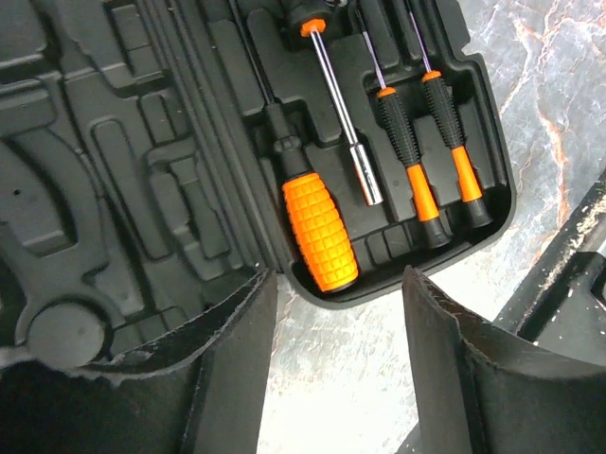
<question>Looking at this photo, what's the depth of point <383, 383> in mm?</question>
<answer>256 millimetres from the camera.</answer>
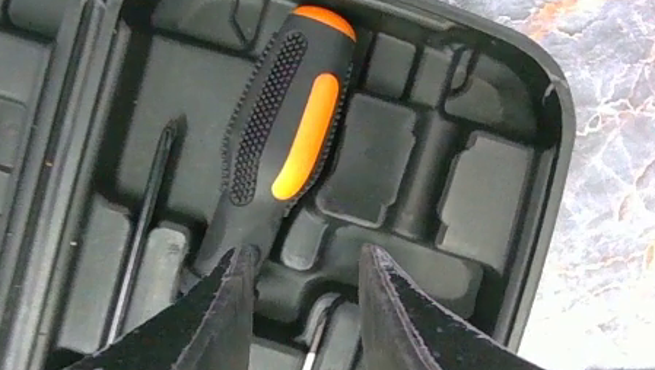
<question>Looking at this photo, what's the depth of point <385, 281> in mm?</question>
<answer>115 millimetres from the camera.</answer>
